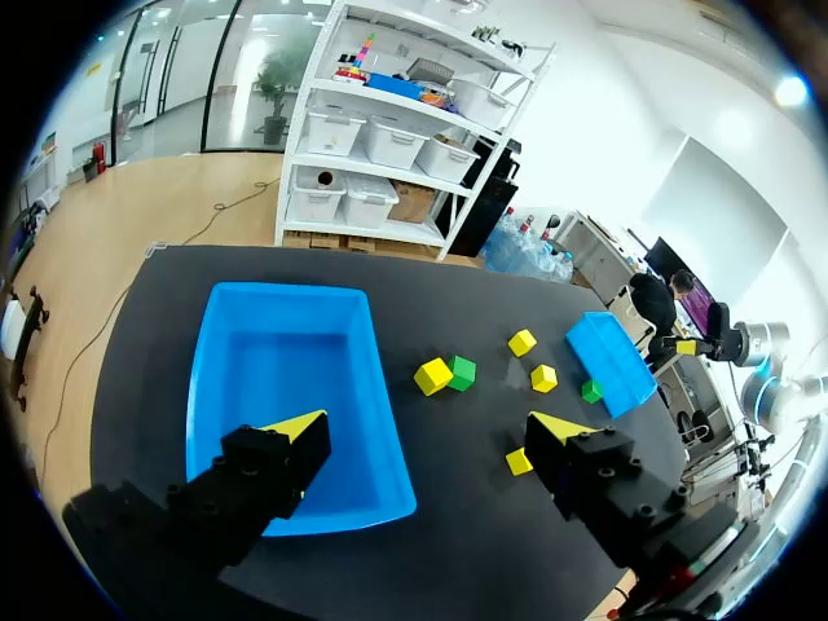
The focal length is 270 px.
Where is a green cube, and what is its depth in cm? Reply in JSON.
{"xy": [463, 369], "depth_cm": 33.5}
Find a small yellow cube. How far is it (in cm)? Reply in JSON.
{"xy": [545, 378], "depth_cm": 38.3}
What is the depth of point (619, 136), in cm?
182.2
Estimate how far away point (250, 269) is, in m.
0.327
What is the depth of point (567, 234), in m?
2.797
